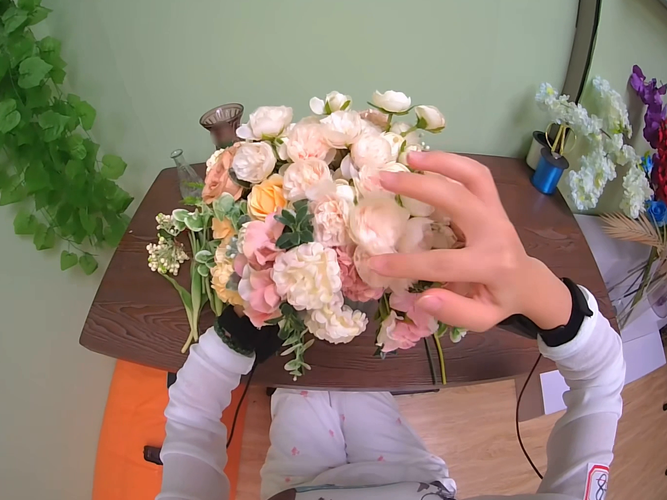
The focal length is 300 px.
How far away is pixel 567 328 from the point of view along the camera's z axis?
19.4cm

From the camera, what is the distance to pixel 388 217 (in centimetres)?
19.0

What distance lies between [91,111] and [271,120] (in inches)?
22.24

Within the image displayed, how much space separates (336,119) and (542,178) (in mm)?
683

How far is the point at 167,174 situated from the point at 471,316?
925mm

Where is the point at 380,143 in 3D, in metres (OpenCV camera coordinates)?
(0.039, -0.086, 0.231)

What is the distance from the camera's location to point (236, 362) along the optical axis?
0.326 m

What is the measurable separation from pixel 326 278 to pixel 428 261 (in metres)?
0.062

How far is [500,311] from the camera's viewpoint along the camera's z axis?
0.172 meters

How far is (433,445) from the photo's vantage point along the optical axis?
914 millimetres

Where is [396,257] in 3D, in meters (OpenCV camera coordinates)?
(0.037, 0.005, 0.175)

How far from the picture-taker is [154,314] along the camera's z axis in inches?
19.99

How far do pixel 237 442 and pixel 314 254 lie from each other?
1.101 m

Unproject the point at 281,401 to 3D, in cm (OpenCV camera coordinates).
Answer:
(-10.8, 32.4, 57.8)

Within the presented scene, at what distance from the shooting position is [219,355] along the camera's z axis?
1.036 feet

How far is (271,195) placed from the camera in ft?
0.768

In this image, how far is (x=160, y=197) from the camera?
2.519 feet
